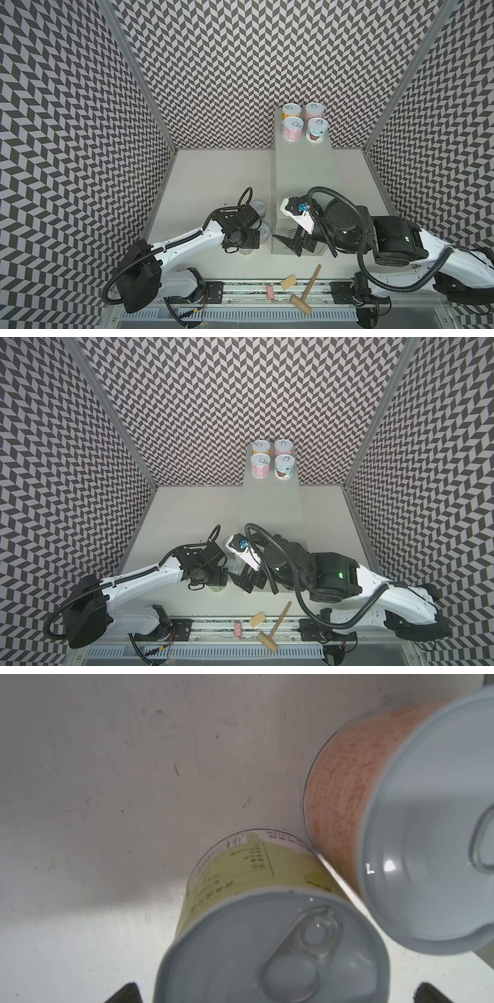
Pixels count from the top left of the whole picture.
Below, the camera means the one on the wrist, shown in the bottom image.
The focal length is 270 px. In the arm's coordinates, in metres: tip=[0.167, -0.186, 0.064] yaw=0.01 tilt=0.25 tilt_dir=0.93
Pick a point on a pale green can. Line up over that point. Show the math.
Pale green can: pixel (243, 872)
Going straight down, the gripper lands at: (267, 998)
Error right in the picture ≈ -0.007 m
Error up in the picture ≈ 0.043 m
Picture right, in the arm's axes = (cos(yaw), sin(yaw)) = (cos(0.01), sin(0.01)) = (1.000, 0.010)
Picture up, in the arm's axes = (-sin(yaw), cos(yaw)) = (-0.010, 1.000)
Move = error right × picture right + error up × picture up = -0.007 × (1.000, 0.010) + 0.043 × (-0.010, 1.000) = (-0.007, 0.043) m
Goal = tip + move = (0.167, -0.186) + (-0.007, 0.043) = (0.160, -0.143) m
Distance to move = √((-0.007)² + 0.043²) = 0.044 m
Lined up already (within 0.02 m)? 0.044 ≥ 0.02, so no
